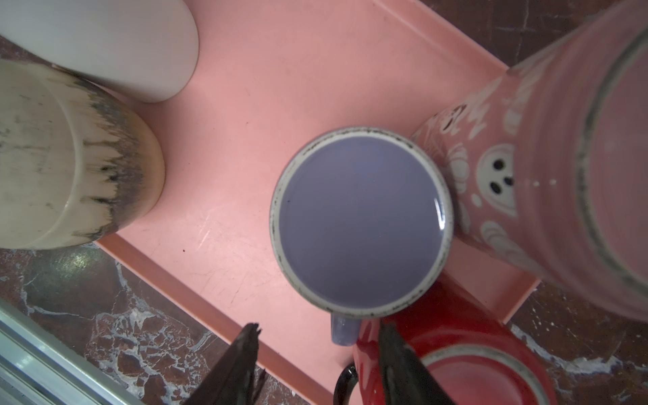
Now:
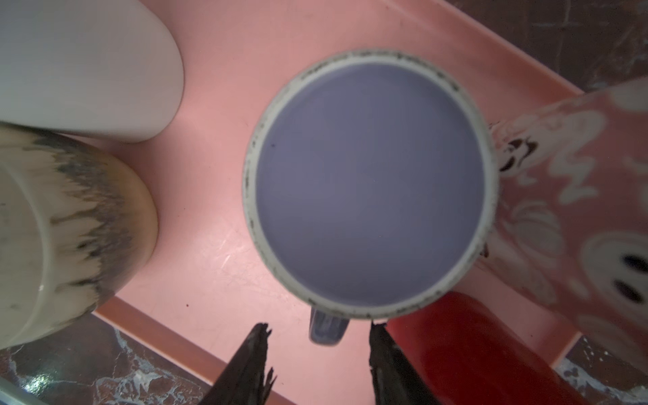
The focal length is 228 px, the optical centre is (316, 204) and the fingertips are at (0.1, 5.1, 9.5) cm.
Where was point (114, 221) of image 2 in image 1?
[130, 157]
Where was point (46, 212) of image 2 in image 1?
[80, 135]
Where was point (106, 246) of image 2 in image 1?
[123, 175]
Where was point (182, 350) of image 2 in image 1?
[178, 291]
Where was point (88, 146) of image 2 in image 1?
[114, 98]
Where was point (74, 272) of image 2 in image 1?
[96, 189]
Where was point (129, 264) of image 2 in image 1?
[138, 198]
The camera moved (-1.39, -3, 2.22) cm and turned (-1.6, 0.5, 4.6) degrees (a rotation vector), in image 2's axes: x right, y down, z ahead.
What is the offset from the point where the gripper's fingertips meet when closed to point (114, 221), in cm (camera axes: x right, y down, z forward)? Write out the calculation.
Same point in image 1: (130, 157)
Lens distortion: small, but non-square pixels can throw off triangulation
Depth by eye ≈ 11.8 cm
Right of the camera = (x - centre x) * depth / focal length = (114 - 316) * 11.8 / 228 = -10.5 cm
Down from the camera = (y - centre y) * depth / focal length = (221 - 204) * 11.8 / 228 = 0.9 cm
From the fingertips = (right, down, depth) - fingertips = (-10.5, 0.9, 11.8) - (0.1, 5.1, 9.5) = (-10.6, -4.2, 2.3) cm
If I closed now, would that point be between the fingertips? no
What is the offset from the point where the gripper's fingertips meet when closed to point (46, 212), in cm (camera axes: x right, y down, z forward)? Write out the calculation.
Same point in image 1: (80, 135)
Lens distortion: small, but non-square pixels can throw off triangulation
Depth by eye ≈ 9.4 cm
Right of the camera = (x - centre x) * depth / focal length = (46 - 316) * 9.4 / 228 = -11.1 cm
Down from the camera = (y - centre y) * depth / focal length = (212 - 204) * 9.4 / 228 = 0.3 cm
From the fingertips = (right, down, depth) - fingertips = (-11.1, 0.3, 9.4) - (0.1, 5.1, 9.5) = (-11.2, -4.8, -0.1) cm
If I closed now, would that point be between the fingertips? no
